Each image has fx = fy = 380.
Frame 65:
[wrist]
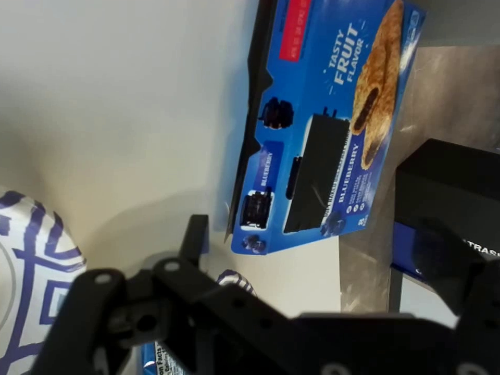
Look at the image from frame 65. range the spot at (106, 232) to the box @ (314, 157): 14.6 cm
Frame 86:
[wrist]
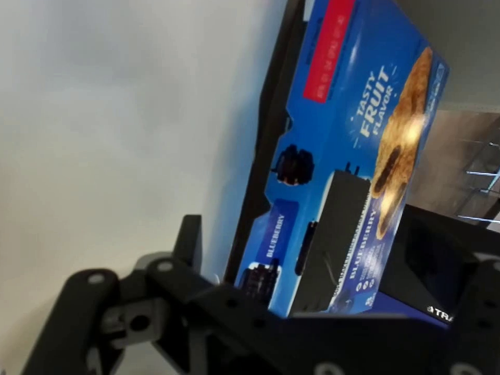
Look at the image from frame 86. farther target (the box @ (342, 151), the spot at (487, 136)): the spot at (487, 136)
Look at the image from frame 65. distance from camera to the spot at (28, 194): 19.2 cm
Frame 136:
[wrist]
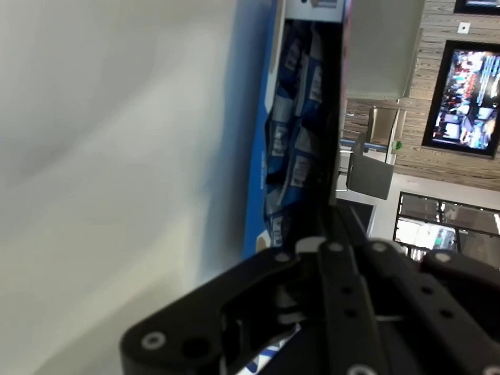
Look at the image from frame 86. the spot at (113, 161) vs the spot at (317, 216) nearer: the spot at (113, 161)
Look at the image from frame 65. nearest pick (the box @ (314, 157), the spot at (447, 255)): the spot at (447, 255)
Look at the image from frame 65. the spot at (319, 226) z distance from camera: 30.7 cm
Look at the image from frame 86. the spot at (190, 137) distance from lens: 18.6 cm
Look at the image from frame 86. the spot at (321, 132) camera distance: 18.8 cm
